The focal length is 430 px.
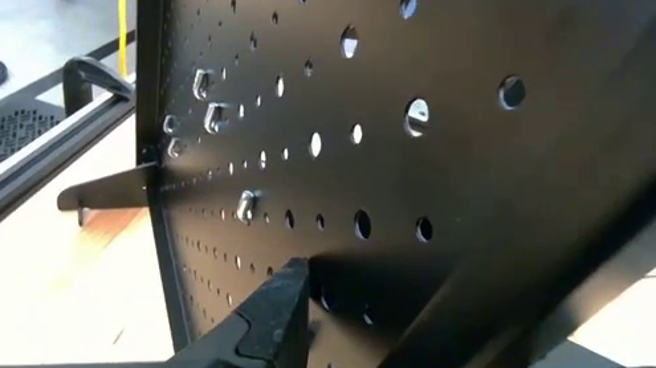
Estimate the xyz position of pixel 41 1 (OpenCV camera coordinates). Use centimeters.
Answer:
(-156.7, -99.6, 237.5)

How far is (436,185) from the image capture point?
71mm

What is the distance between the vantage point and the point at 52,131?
0.411 m

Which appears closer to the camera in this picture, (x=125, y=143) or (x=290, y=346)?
(x=290, y=346)

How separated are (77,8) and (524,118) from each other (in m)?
2.955

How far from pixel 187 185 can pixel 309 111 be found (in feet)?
0.476

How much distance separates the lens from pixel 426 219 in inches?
2.91

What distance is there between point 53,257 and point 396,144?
1.070ft

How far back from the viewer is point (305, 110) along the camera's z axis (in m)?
0.113

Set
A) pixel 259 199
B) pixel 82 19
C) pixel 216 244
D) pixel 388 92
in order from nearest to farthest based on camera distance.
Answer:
pixel 388 92 < pixel 259 199 < pixel 216 244 < pixel 82 19

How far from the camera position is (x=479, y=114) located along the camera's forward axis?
0.063 meters

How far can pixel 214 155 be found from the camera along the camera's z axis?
189mm

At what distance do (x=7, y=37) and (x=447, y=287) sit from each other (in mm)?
2604

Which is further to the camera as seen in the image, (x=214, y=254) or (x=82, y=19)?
(x=82, y=19)

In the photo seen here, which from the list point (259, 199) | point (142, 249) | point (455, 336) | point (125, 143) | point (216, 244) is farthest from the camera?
point (125, 143)

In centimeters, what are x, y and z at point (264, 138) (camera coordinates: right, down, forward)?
(-2.0, -1.4, 13.8)

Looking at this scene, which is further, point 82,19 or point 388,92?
point 82,19

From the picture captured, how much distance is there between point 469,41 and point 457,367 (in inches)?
1.87

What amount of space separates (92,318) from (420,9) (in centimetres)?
30.5

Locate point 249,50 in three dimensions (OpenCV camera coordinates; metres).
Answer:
(-0.027, -0.046, 0.151)

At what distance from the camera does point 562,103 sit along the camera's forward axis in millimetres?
53

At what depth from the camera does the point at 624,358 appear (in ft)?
1.375

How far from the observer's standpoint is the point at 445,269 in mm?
69
